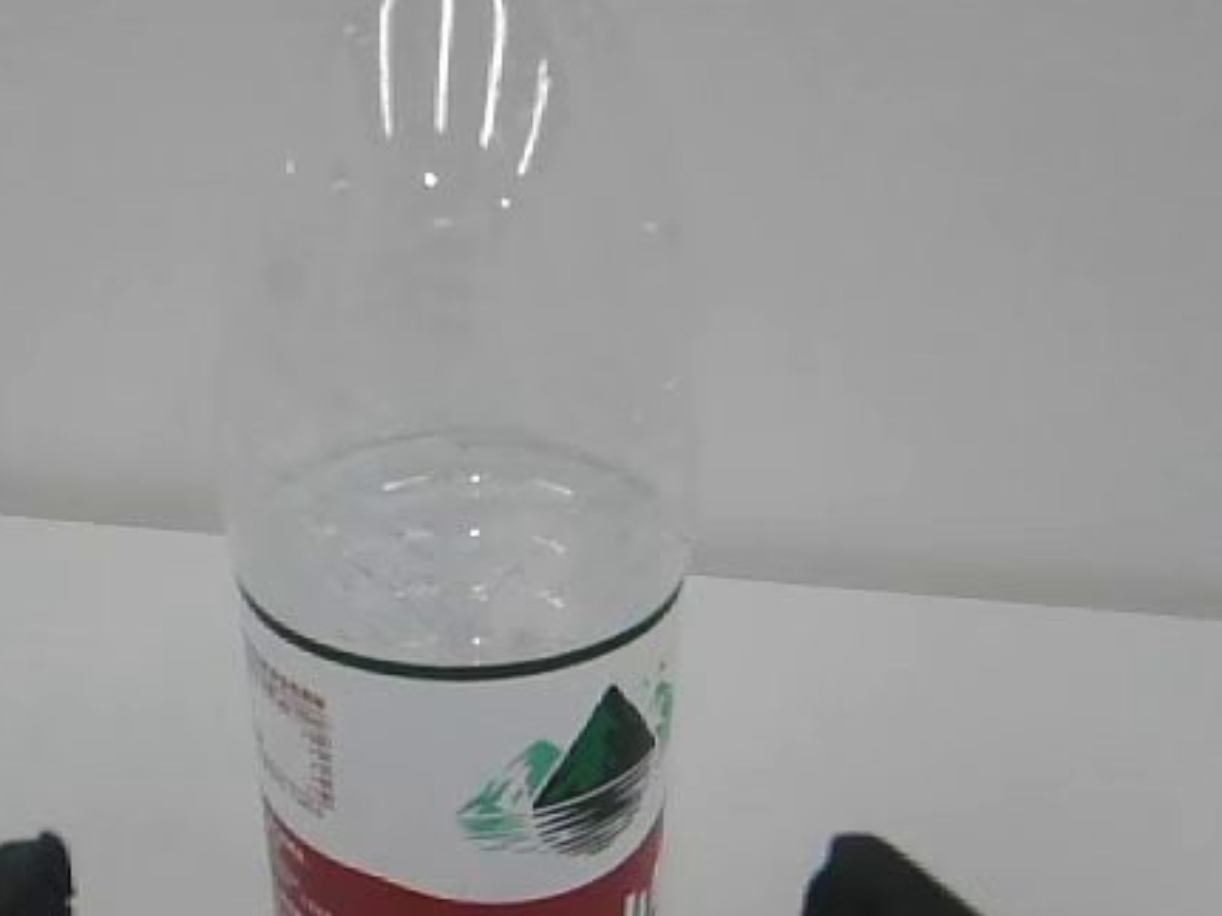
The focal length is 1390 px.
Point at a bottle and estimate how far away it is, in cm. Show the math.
Pixel: (480, 699)
Opposite edges: (245, 611), (676, 611)
Size in pixels = 676 - 245 = 431 px
Real size ≈ 5.7 cm
Distance from the camera = focal length · real size / size in pixels = 1390 · 5.7 / 431 = 18.4 cm
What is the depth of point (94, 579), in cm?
42.6
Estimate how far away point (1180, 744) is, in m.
0.347
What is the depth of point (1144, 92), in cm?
34.1
